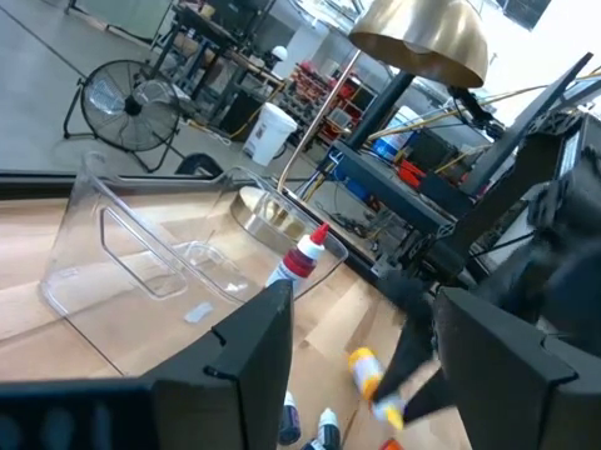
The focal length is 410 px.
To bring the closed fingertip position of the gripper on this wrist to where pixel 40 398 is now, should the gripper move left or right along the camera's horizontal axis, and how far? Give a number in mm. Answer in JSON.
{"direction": "left", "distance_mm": 41}

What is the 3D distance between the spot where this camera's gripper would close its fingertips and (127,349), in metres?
0.230

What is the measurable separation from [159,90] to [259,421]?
6.690 ft

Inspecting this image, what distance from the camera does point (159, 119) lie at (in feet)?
6.395

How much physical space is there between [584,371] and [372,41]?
0.515m

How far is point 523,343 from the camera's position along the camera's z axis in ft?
0.226

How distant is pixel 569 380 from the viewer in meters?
0.057

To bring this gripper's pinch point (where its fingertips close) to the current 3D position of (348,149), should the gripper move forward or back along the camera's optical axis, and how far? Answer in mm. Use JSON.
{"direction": "forward", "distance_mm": 905}

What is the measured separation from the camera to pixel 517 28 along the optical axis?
3064mm

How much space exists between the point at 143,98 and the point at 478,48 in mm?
1714

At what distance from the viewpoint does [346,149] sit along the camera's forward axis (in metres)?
1.015

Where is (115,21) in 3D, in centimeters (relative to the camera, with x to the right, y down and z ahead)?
(-150.5, -166.7, 343.7)

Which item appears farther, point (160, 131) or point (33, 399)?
point (160, 131)

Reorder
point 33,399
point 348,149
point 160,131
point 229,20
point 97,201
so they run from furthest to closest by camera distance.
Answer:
1. point 229,20
2. point 160,131
3. point 348,149
4. point 97,201
5. point 33,399

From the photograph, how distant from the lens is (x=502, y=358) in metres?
0.070

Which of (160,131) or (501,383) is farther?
(160,131)

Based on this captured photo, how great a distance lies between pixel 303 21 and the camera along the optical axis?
348.5 cm

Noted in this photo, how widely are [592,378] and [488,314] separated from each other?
0.084ft

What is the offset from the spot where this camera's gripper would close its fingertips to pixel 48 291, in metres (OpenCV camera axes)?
(-0.186, 0.024, 0.173)

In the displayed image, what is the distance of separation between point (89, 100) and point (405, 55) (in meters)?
1.664

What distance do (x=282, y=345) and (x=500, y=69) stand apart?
3731 millimetres

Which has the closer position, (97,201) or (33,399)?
(33,399)

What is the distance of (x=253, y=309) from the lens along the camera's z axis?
3.33 inches

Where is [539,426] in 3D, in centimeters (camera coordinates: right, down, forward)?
(3.8, 3.2, 6.1)

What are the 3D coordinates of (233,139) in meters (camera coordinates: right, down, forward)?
(-0.523, -0.678, 3.268)

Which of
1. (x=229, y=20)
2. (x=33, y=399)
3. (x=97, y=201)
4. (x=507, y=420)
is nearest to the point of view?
(x=33, y=399)

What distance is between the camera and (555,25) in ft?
9.482
